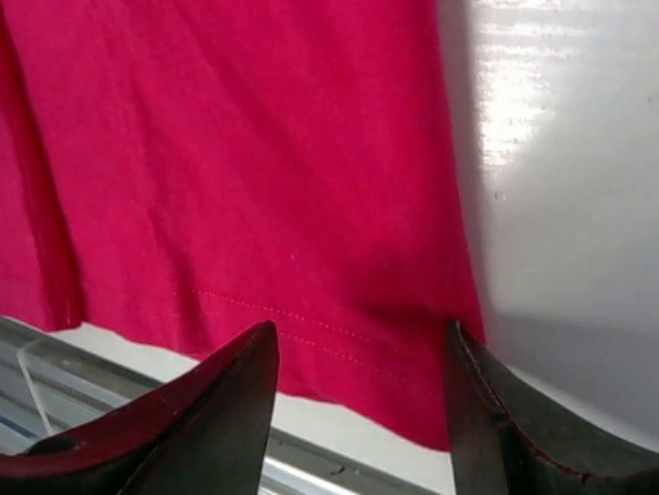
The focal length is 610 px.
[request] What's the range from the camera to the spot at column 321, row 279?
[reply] 6.6 inches.
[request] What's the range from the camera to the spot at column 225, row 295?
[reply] 7.7 inches.
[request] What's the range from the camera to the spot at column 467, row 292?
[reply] 5.6 inches.
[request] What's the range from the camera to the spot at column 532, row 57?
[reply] 4.5 inches.
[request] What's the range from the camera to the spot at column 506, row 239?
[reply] 5.3 inches.
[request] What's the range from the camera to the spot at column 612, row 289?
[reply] 4.8 inches.
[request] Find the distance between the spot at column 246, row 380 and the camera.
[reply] 4.6 inches.
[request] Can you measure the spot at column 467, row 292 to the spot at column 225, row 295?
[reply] 3.4 inches.
